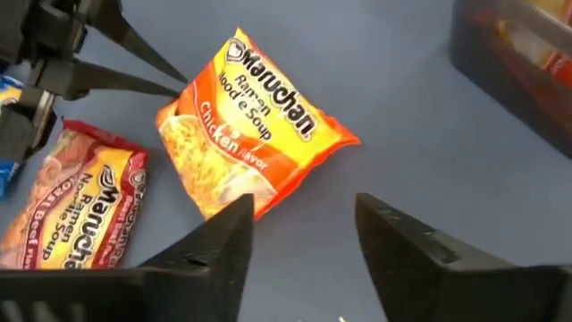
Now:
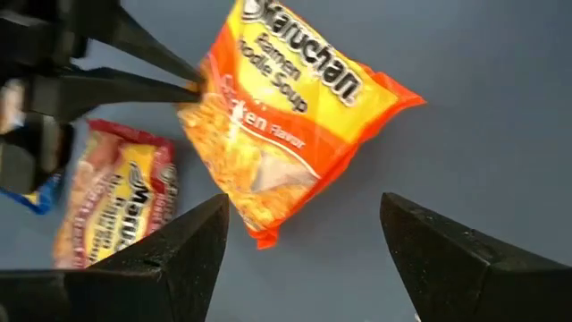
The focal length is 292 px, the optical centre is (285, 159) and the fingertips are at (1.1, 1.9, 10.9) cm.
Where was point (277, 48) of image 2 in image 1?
[252, 88]
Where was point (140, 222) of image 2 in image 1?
[104, 220]
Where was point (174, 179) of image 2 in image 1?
[143, 184]
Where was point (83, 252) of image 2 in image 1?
[38, 245]
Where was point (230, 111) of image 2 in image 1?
[207, 134]
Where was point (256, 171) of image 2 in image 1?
[224, 185]
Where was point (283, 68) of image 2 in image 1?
[256, 105]
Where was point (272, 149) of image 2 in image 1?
[239, 168]
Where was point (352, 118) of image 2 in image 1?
[306, 149]
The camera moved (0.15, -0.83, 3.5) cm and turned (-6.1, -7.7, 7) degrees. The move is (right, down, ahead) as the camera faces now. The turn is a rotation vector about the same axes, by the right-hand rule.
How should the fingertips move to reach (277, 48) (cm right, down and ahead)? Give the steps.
Same point in image 1: (252, 88)
Lens distortion: small
Without the rotation = (252, 88) rotated by (6.1, 7.7, -7) degrees = (280, 57)
Parallax in y = 57 - 48 = 9 px, too small to triangulate
Estimated depth ~ 16.6 cm
Right of the camera = (x - centre x) * depth / focal length = (277 - 285) * 16.6 / 292 = -0.5 cm
Down from the camera = (y - centre y) * depth / focal length = (48 - 159) * 16.6 / 292 = -6.3 cm
Offset = (right, down, depth) - fingertips = (-0.5, -6.3, 16.6) - (1.1, 1.9, 10.9) = (-1.6, -8.2, 5.7) cm
Is that point where the fingertips would close? no
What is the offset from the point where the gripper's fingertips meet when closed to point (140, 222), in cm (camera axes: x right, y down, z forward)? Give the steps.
Same point in image 1: (104, 220)
Lens distortion: small
Without the rotation = (104, 220) rotated by (6.1, 7.7, -7) degrees = (163, 203)
Parallax in x = 163 - 140 = 23 px
Pixels from centre = 163 - 285 = -122 px
Depth = (focal length * move right - pixels from centre * move ahead) / parallax = (292 * 0.15 - (-122) * 3.5) / 23 = (43.8 - (-427)) / 23 = 470.8 / 23 = 20.5 cm
Right of the camera = (x - centre x) * depth / focal length = (140 - 285) * 20.5 / 292 = -10.2 cm
Down from the camera = (y - centre y) * depth / focal length = (222 - 159) * 20.5 / 292 = 4.4 cm
Offset = (right, down, depth) - fingertips = (-10.2, 4.4, 20.5) - (1.1, 1.9, 10.9) = (-11.3, 2.5, 9.6) cm
Is that point where the fingertips would close? no
